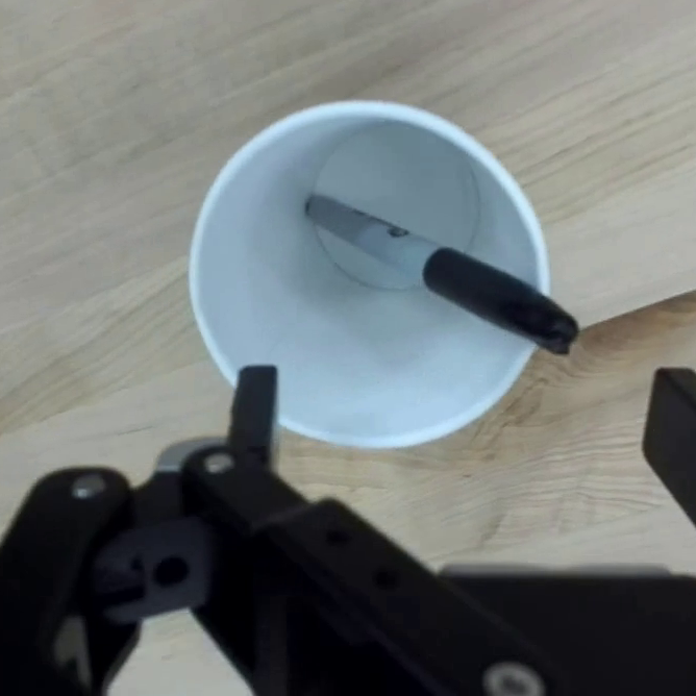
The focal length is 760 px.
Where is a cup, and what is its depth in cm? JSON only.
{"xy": [396, 366], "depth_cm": 23.4}
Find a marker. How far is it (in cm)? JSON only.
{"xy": [466, 280], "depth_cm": 19.2}
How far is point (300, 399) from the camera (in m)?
0.21
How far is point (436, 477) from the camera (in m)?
0.33
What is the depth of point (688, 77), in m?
0.26
